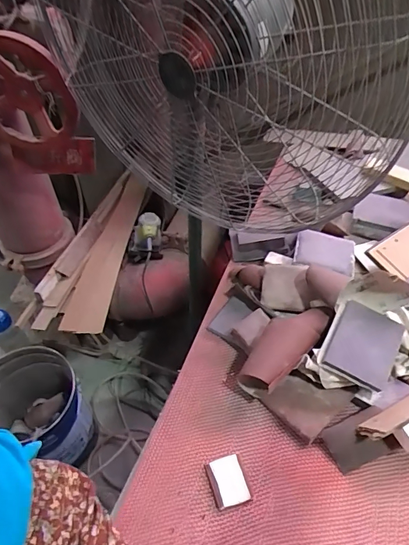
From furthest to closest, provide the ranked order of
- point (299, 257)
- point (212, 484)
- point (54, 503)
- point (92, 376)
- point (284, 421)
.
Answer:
point (92, 376) > point (299, 257) > point (284, 421) > point (212, 484) > point (54, 503)

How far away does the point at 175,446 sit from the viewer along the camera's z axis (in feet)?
2.020

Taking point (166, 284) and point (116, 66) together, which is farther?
point (166, 284)

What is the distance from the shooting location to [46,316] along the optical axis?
1.182m

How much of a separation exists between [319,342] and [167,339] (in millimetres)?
979

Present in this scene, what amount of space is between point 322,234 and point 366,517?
1.652 feet

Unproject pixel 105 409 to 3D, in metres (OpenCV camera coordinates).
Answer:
(-0.348, 0.480, 1.371)

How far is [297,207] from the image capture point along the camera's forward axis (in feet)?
3.424

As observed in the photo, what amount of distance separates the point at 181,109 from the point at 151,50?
0.102m

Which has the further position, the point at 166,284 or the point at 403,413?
the point at 166,284

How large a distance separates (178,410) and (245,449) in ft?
0.405

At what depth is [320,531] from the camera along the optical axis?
540 millimetres

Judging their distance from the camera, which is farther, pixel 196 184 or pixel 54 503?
pixel 196 184

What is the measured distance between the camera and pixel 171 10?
602mm

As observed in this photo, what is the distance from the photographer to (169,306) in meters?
1.414

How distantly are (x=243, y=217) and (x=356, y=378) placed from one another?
442mm

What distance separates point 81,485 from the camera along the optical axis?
0.351 metres

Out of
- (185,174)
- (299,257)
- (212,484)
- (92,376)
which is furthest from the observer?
(92,376)

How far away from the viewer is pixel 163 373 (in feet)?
4.676

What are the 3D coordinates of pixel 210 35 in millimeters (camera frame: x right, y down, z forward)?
(8, -334, 598)

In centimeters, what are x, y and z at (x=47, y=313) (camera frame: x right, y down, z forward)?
(-46.4, 12.1, 117.8)

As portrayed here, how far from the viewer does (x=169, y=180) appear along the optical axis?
0.950 m

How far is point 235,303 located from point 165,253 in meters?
0.609
